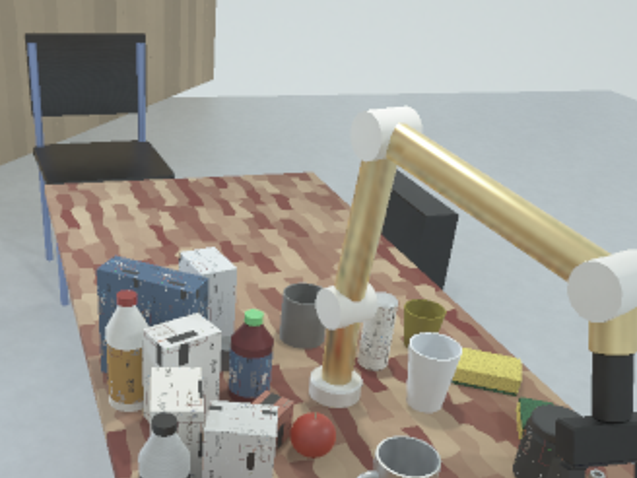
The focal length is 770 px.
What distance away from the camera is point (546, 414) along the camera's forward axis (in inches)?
43.41

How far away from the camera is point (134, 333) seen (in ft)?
3.693

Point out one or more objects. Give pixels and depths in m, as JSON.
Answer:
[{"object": "bottle", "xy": [125, 354], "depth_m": 1.130}, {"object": "mug", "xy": [301, 317], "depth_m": 1.374}, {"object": "sponge", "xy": [488, 372], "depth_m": 1.328}, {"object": "cup", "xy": [430, 372], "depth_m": 1.216}]

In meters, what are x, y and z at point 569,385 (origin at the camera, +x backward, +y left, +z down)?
(-2.552, -0.820, 0.489)

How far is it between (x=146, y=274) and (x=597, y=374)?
2.191 ft

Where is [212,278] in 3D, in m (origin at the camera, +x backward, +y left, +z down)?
(-1.293, 0.180, 0.070)

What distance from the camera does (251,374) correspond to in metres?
1.200

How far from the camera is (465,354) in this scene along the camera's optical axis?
4.505ft

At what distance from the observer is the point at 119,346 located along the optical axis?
3.693 feet

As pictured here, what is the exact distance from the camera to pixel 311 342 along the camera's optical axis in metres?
1.399

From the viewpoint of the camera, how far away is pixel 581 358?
107.18 inches

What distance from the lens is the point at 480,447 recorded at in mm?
1187
